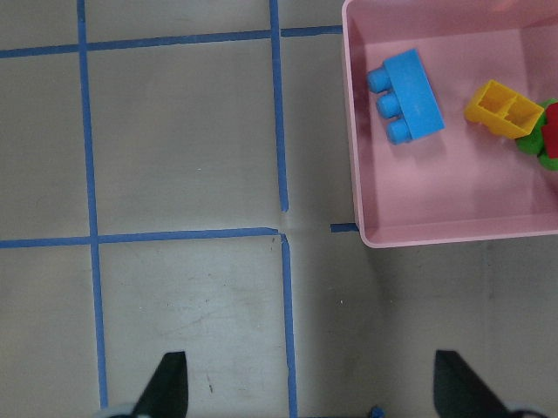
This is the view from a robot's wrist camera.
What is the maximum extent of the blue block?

94 mm

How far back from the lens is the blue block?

449 mm

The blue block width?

60 mm

